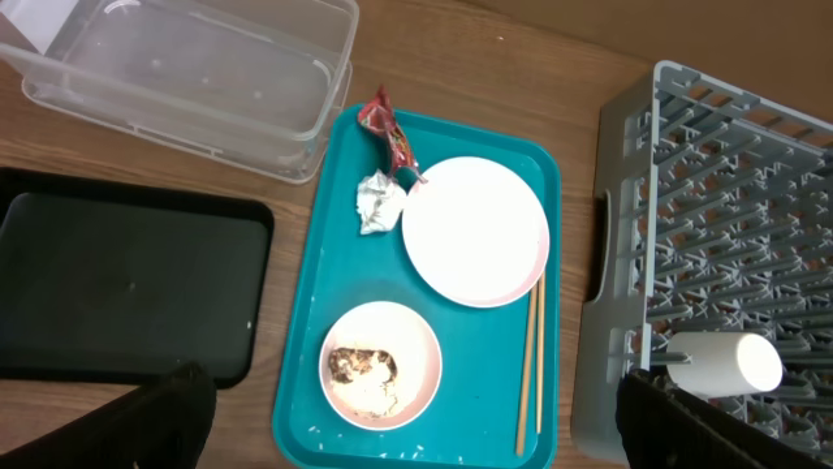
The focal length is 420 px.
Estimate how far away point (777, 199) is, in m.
0.629
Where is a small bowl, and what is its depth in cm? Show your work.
Pixel: (383, 326)
Endpoints: (380, 301), (380, 430)
Apparent size = 430 - 301 = 129 px
Physical size ≈ 12.7 cm
Depth = focal length × physical size / apparent size = 420 × 12.7 / 129 = 41.3 cm
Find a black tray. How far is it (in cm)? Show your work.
Pixel: (134, 259)
Endpoints: (128, 381), (137, 186)
Apparent size = √((137 - 128)² + (381 - 186)²) = 195 px
Physical size ≈ 19.2 cm
Depth = focal length × physical size / apparent size = 420 × 19.2 / 195 = 41.4 cm
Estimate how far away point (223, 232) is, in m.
0.456
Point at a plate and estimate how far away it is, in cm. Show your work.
Pixel: (475, 229)
Endpoints: (475, 156), (475, 306)
Apparent size = 306 - 156 = 150 px
Physical size ≈ 18.6 cm
Depth = focal length × physical size / apparent size = 420 × 18.6 / 150 = 52.1 cm
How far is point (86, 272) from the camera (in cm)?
41.4
